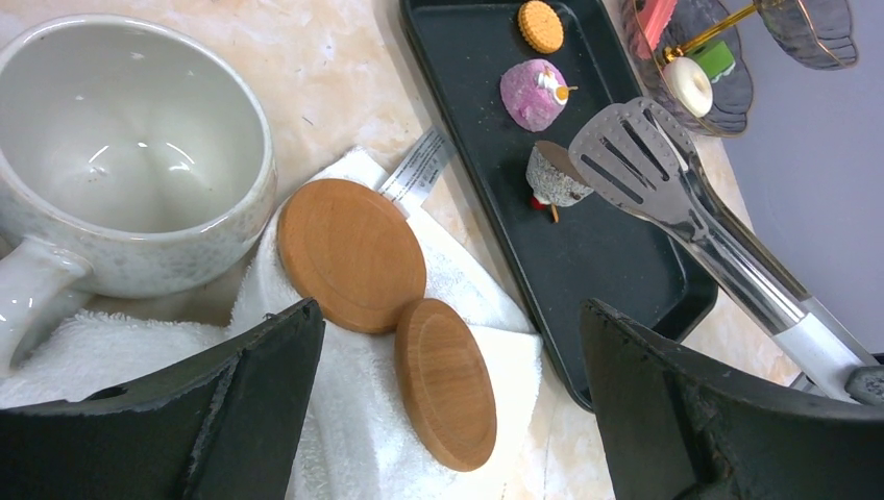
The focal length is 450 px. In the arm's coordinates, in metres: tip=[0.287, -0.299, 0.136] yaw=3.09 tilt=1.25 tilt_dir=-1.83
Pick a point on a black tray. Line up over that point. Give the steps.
Black tray: at (599, 255)
Where the gripper would land: (360, 336)
Gap right in the picture: about 0.224 m
Gap up in the picture: about 0.088 m
Picture right, in the arm's axes = (cos(yaw), sin(yaw)) = (cos(3.09), sin(3.09)) = (-0.999, 0.052)
Picture up, in the arm's axes = (-sin(yaw), cos(yaw)) = (-0.052, -0.999)
Move = gap right * picture right + gap up * picture up = 0.224 * (-0.999, 0.052) + 0.088 * (-0.052, -0.999) = (-0.228, -0.076) m
New position = tip + move = (0.287, -0.299) + (-0.228, -0.076) = (0.059, -0.375) m
Distance to move = sqrt((-0.228)^2 + (-0.076)^2) = 0.240 m
Lined up before the move (within 0.02 m)? 0.240 >= 0.02, so no
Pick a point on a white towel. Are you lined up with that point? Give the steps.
White towel: at (363, 458)
Where the gripper would land: (360, 336)
Gap right in the picture: about -0.009 m
Gap up in the picture: about -0.051 m
Picture right, in the arm's axes = (cos(yaw), sin(yaw)) = (cos(3.09), sin(3.09)) = (-0.999, 0.052)
Picture up, in the arm's axes = (-sin(yaw), cos(yaw)) = (-0.052, -0.999)
Move = gap right * picture right + gap up * picture up = -0.009 * (-0.999, 0.052) + (-0.051) * (-0.052, -0.999) = (0.012, 0.050) m
New position = tip + move = (0.287, -0.299) + (0.012, 0.050) = (0.299, -0.249) m
Distance to move = sqrt(0.012^2 + 0.050^2) = 0.051 m
Lined up (within 0.02 m)? 0.051 >= 0.02, so no
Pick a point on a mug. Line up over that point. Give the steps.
Mug: at (139, 169)
Where the gripper would land: (360, 336)
Gap right in the picture: about -0.105 m
Gap up in the picture: about 0.073 m
Picture right, in the arm's axes = (cos(yaw), sin(yaw)) = (cos(3.09), sin(3.09)) = (-0.999, 0.052)
Picture up, in the arm's axes = (-sin(yaw), cos(yaw)) = (-0.052, -0.999)
Move = gap right * picture right + gap up * picture up = -0.105 * (-0.999, 0.052) + 0.073 * (-0.052, -0.999) = (0.101, -0.078) m
New position = tip + move = (0.287, -0.299) + (0.101, -0.078) = (0.388, -0.377) m
Distance to move = sqrt(0.101^2 + (-0.078)^2) = 0.128 m
Lined up before the move (within 0.02 m)? 0.128 >= 0.02, so no
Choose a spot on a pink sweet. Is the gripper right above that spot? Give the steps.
Pink sweet: at (532, 106)
Where the gripper would land: (360, 336)
Gap right in the picture: about 0.131 m
Gap up in the picture: about 0.185 m
Picture right, in the arm's axes = (cos(yaw), sin(yaw)) = (cos(3.09), sin(3.09)) = (-0.999, 0.052)
Picture up, in the arm's axes = (-sin(yaw), cos(yaw)) = (-0.052, -0.999)
Move = gap right * picture right + gap up * picture up = 0.131 * (-0.999, 0.052) + 0.185 * (-0.052, -0.999) = (-0.140, -0.178) m
New position = tip + move = (0.287, -0.299) + (-0.140, -0.178) = (0.147, -0.477) m
Distance to move = sqrt((-0.140)^2 + (-0.178)^2) = 0.226 m
Lined up (within 0.02 m)? 0.226 >= 0.02, so no
